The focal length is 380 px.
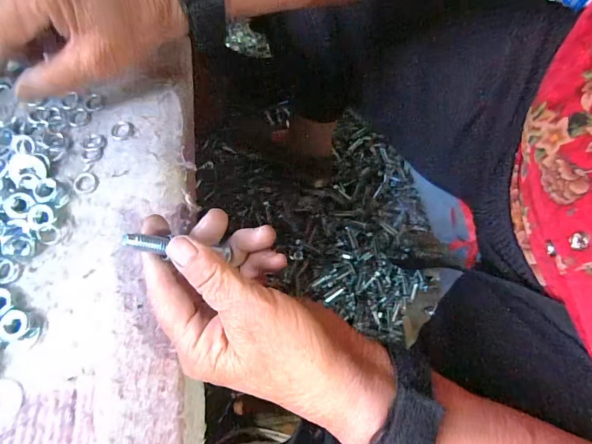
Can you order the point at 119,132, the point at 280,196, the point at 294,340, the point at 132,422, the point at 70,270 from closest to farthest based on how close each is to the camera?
the point at 294,340 < the point at 132,422 < the point at 70,270 < the point at 119,132 < the point at 280,196

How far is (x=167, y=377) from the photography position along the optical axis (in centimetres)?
20.6

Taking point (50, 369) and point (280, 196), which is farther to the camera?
point (280, 196)

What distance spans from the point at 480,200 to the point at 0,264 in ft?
1.408

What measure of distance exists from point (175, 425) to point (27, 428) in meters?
0.078

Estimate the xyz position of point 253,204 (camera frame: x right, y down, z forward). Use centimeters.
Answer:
(-7.8, -3.2, 68.6)

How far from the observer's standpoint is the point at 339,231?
0.649m

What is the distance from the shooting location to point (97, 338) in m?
0.206

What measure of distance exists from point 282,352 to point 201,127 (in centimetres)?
65.6

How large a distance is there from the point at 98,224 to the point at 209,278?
3.96 inches

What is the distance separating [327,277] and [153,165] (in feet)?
1.333

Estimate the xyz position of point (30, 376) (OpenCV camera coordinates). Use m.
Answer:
(-0.148, 0.086, 0.205)

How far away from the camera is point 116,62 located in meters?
0.214

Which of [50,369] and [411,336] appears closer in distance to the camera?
[50,369]

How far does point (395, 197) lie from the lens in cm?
74.1

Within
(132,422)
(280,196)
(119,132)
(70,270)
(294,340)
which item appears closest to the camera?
(294,340)

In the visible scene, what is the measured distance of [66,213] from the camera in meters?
0.232

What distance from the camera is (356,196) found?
2.394 ft

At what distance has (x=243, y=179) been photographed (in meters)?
0.717

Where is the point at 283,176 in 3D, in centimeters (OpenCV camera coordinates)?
(-2.5, -8.8, 72.2)

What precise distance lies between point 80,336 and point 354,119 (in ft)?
2.203

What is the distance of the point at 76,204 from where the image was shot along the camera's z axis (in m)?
0.234

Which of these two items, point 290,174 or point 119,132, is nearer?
point 119,132
